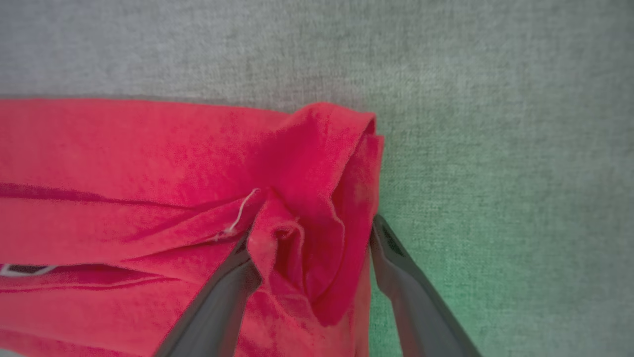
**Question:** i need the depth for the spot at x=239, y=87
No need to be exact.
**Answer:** I'd say 9 centimetres.

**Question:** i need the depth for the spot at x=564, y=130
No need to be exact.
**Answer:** I'd say 8 centimetres.

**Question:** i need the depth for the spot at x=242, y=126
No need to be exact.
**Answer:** I'd say 9 centimetres.

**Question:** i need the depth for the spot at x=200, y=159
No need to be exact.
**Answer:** I'd say 10 centimetres.

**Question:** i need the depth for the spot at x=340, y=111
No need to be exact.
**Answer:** I'd say 8 centimetres.

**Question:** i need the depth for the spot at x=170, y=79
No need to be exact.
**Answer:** I'd say 10 centimetres.

